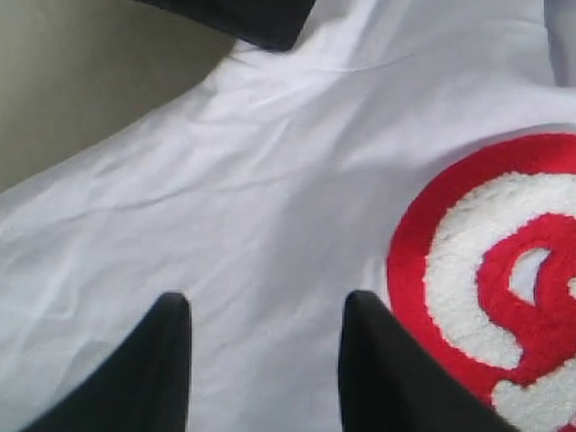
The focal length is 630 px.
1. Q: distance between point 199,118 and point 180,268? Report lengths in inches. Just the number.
2.0
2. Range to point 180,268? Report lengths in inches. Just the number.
8.4
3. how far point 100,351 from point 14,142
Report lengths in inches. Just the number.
3.3
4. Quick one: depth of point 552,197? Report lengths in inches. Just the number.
7.9
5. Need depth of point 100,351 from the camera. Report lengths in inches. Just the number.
8.3
